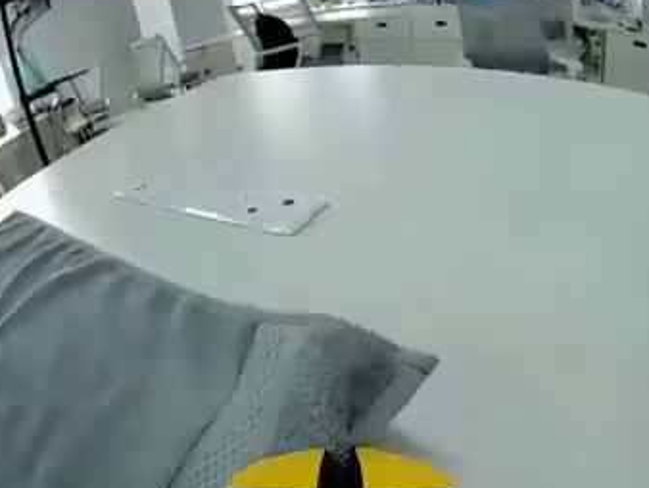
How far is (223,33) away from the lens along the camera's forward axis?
4038 mm

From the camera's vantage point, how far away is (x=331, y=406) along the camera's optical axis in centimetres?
13.3

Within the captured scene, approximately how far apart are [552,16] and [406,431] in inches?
88.93

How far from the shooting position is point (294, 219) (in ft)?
1.097

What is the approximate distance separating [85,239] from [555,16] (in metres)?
2.258

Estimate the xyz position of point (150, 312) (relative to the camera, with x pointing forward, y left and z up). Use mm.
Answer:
(266, 123, -47)

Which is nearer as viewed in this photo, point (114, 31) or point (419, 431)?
point (419, 431)

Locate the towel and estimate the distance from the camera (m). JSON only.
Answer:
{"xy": [62, 398], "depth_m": 0.208}

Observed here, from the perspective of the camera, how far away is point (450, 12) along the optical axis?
2.135m

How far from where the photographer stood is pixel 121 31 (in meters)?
3.945

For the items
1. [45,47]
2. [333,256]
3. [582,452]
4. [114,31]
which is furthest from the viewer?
[114,31]

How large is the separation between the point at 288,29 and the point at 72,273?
8.125 ft

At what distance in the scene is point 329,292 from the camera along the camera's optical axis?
0.253 metres

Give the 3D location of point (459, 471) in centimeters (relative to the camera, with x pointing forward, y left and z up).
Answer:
(14.6, -5.8, -9.6)

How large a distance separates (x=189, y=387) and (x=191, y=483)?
61 millimetres

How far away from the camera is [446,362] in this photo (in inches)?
7.68

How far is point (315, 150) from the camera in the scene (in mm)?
454

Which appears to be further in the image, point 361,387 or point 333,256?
point 333,256
